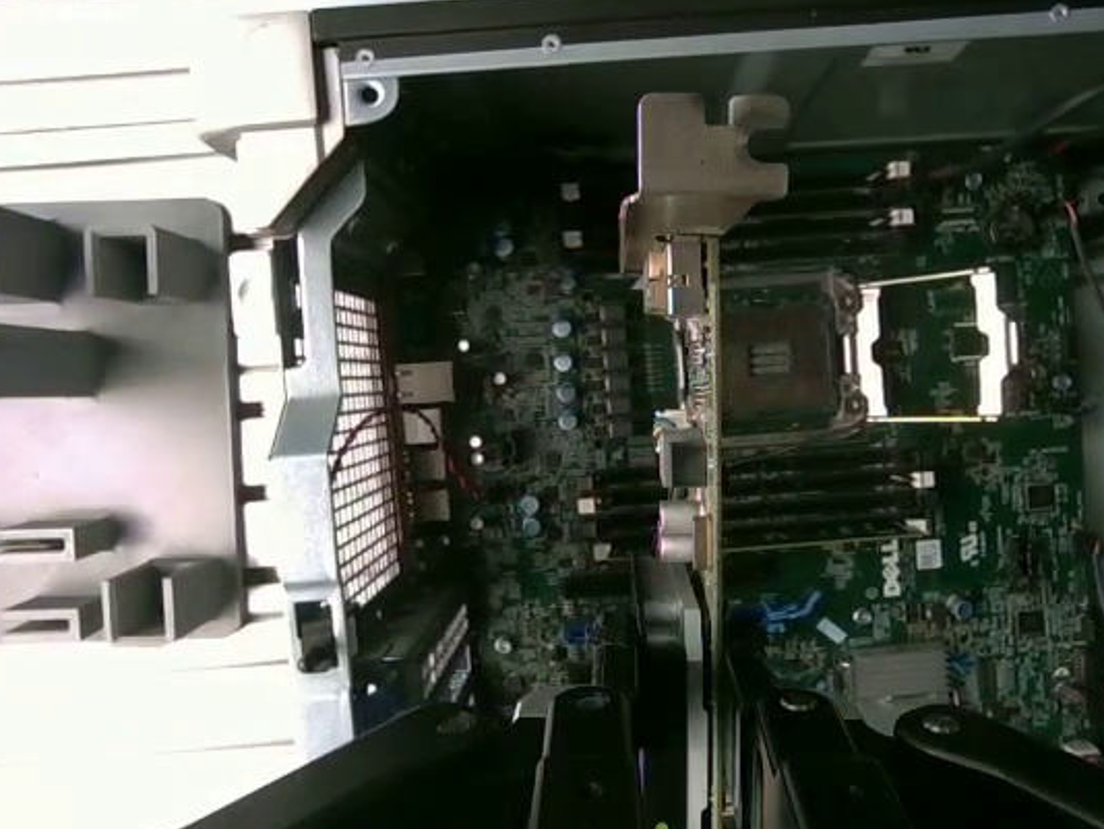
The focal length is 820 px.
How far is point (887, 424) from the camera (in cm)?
37.1
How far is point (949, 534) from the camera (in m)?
0.37
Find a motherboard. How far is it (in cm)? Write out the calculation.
Pixel: (890, 377)
Edges: (409, 468), (1078, 444)
Size in the image = √((1078 − 409)² + (468 − 444)²) = 669 px
Actual size ≈ 30.4 cm
Distance from the camera = focal length × actual size ÷ size in the image = 820 × 30.4 ÷ 669 = 37.3 cm
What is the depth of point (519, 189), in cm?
36.5
